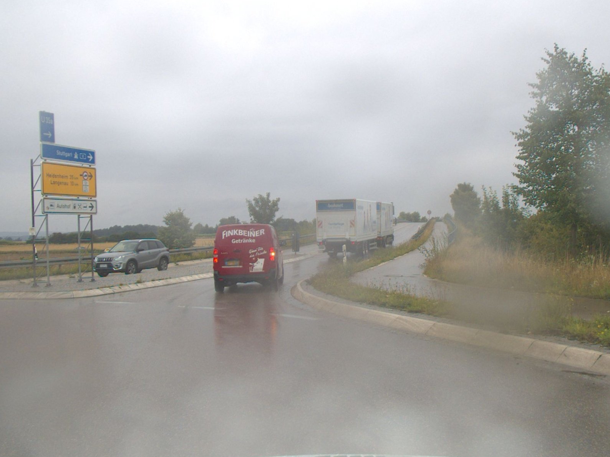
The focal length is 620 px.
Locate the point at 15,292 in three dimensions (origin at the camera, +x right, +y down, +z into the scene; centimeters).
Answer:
(-834, 177, 1825)

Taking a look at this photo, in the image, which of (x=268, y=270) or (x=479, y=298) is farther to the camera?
(x=268, y=270)

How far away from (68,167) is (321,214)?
19.6m

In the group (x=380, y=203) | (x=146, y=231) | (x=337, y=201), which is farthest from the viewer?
(x=380, y=203)

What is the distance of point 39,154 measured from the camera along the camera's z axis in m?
19.6

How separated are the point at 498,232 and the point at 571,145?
1472cm

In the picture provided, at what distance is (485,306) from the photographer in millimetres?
9517

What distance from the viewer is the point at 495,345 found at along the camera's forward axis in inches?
320

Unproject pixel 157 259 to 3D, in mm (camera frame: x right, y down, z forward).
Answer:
(-7202, 1428, 30701)

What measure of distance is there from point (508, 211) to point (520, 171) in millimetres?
13280

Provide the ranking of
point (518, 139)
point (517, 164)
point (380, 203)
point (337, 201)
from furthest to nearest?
point (380, 203) → point (337, 201) → point (517, 164) → point (518, 139)

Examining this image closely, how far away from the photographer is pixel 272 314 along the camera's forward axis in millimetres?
17554

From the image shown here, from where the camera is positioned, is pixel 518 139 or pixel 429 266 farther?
pixel 429 266

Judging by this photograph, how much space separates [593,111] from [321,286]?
860 centimetres

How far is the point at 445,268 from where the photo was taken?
19574mm

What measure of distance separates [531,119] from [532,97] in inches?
44.6

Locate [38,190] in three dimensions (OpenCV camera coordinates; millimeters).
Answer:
(-8353, -1129, 19878)

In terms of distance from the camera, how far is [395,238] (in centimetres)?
4619

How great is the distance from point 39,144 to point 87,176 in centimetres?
202

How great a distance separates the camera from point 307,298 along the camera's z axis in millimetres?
14821

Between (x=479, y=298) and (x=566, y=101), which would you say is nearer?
(x=479, y=298)

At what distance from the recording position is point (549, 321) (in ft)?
26.8

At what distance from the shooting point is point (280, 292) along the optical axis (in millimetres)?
17516
